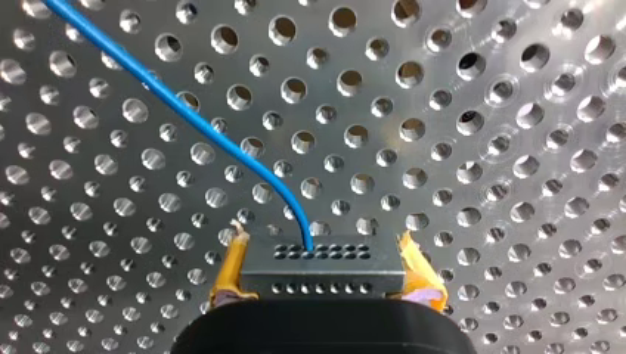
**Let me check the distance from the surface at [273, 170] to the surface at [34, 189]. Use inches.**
About 4.0 inches, straight-line.

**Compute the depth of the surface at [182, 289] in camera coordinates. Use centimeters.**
Approximately 21.1 centimeters.

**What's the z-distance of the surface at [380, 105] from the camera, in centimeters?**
Its depth is about 16.2 centimeters.

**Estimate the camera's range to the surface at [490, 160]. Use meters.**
I'd estimate 0.166 meters.

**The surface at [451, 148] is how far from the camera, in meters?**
Estimated at 0.165 meters.

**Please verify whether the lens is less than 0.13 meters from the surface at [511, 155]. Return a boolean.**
False

